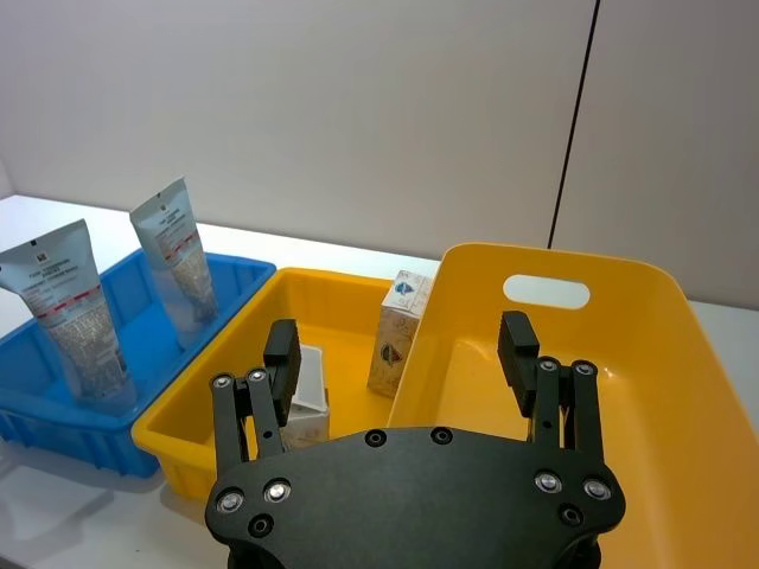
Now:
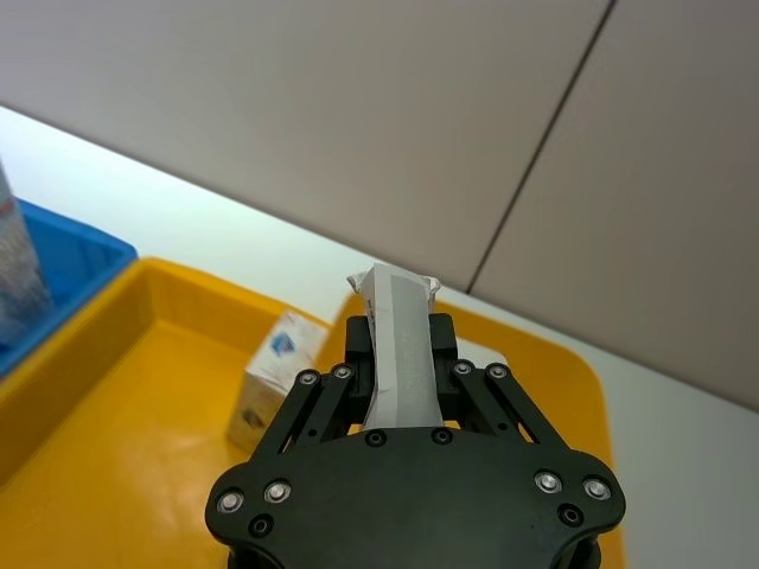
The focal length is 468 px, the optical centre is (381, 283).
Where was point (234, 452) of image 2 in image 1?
[375, 399]
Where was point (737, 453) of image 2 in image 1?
out of view
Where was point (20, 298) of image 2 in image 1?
[204, 302]
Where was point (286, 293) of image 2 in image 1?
hidden
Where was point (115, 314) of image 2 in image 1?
[268, 309]
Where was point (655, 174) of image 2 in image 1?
[668, 129]
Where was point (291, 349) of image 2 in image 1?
[410, 290]
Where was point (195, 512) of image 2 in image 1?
hidden
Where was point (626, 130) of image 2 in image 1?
[633, 101]
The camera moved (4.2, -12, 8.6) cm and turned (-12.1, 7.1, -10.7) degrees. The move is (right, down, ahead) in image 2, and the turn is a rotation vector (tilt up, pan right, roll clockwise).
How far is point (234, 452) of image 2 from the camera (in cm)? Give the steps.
Match in image 1: (375, 399)
Lens distortion: small
With the camera's turn undone = (375, 399) rotated by (12.1, -7.1, 10.7) degrees = (306, 291)
Parallax in y = 291 - 452 = -161 px
Pixels from centre = 291 - 283 = 8 px
Depth = (focal length * move down - pixels from centre * move ahead) / parallax = (468 * (-12) - 8 * 8.6) / (-161) = (-5616 - 68.8) / (-161) = -5684.8 / (-161) = 35.3 cm
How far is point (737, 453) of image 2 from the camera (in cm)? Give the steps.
Match in image 1: out of view, so can't triangulate
Depth by eye ~ 46.2 cm
